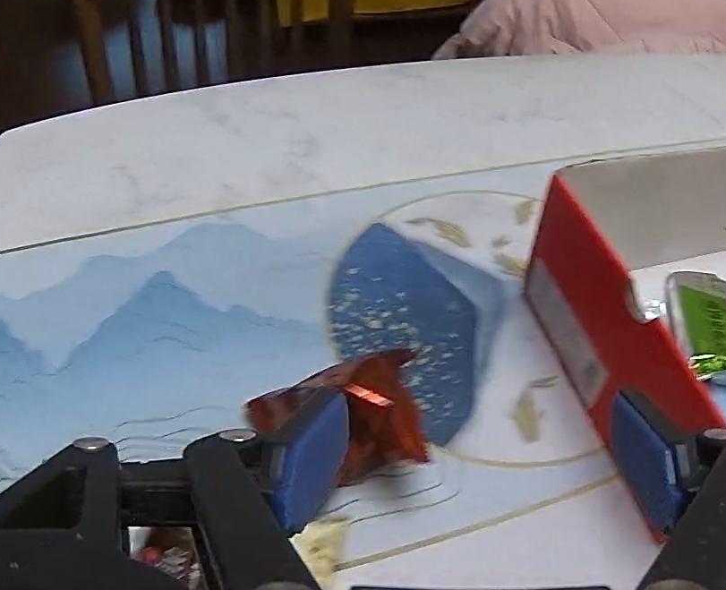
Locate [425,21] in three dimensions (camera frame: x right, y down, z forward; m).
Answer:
(0.193, -0.923, 2.143)

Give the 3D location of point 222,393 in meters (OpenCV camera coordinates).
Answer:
(-0.087, 0.061, 0.406)

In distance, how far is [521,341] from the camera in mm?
439

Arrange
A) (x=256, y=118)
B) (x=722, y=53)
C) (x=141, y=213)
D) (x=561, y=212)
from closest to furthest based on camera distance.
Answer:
(x=561, y=212) → (x=141, y=213) → (x=256, y=118) → (x=722, y=53)

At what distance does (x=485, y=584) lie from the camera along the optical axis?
0.330 metres

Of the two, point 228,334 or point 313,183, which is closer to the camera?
point 228,334

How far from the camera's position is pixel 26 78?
206.6cm

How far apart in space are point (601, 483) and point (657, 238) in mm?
197

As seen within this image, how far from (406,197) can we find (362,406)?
0.240 meters

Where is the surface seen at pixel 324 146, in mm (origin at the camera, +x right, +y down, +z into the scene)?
(-35, -127, 572)

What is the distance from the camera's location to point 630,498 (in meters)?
0.360

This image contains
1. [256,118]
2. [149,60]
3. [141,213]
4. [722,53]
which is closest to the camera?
[141,213]

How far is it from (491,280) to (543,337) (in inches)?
2.35

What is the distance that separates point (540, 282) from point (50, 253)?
0.362 meters

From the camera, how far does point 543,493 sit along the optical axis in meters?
0.365

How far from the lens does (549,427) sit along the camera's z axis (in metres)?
0.395

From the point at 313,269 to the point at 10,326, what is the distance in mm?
227

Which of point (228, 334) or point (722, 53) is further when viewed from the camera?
point (722, 53)

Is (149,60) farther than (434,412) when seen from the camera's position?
Yes

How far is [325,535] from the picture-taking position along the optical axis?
0.312 metres

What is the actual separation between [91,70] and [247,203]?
0.598 meters

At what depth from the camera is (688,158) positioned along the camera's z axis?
41.2 cm

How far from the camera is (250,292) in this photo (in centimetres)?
46.2
